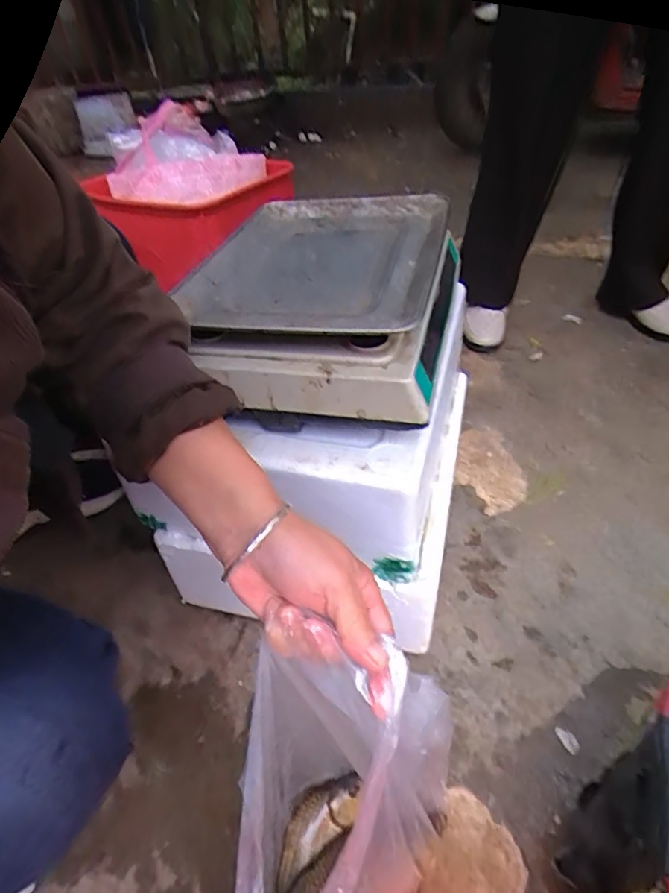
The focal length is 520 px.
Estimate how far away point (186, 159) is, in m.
0.84
